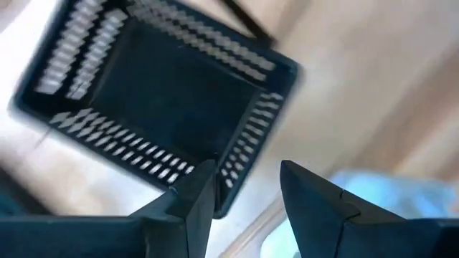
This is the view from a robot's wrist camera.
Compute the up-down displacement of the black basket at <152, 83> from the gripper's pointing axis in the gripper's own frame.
A correction of 1 inch up.
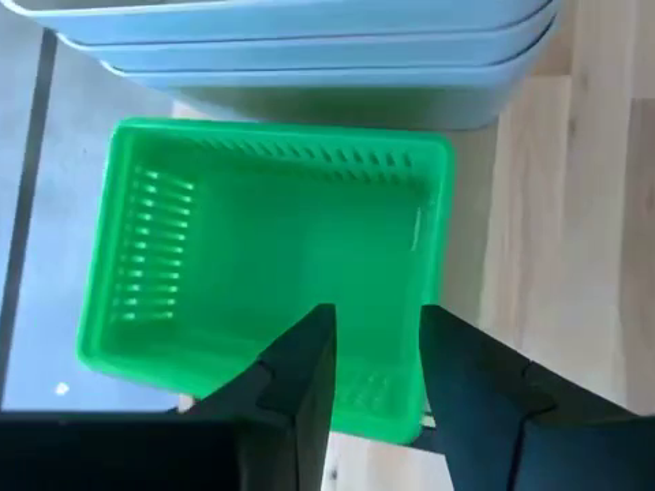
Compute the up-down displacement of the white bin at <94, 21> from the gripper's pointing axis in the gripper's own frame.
A correction of 3 inches up.
